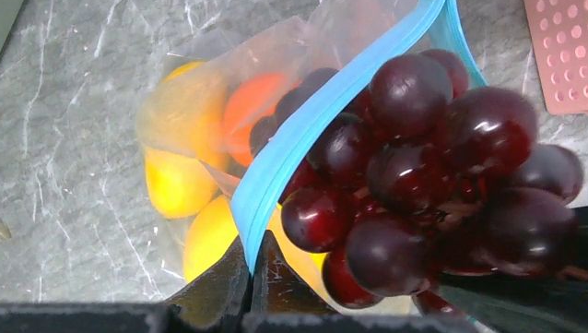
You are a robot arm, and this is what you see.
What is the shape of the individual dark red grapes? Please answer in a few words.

Round, roughly spherical

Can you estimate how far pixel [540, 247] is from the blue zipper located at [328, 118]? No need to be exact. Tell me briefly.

The Euclidean distance from the blue zipper located at [328, 118] to pixel [540, 247] measures 6 centimeters.

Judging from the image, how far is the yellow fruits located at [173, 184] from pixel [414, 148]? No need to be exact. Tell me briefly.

A string stretched from the yellow fruits located at [173, 184] to pixel [414, 148] would measure 23 centimeters.

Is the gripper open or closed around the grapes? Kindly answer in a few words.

It cannot be determined clearly

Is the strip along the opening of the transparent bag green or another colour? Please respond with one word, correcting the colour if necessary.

Blue

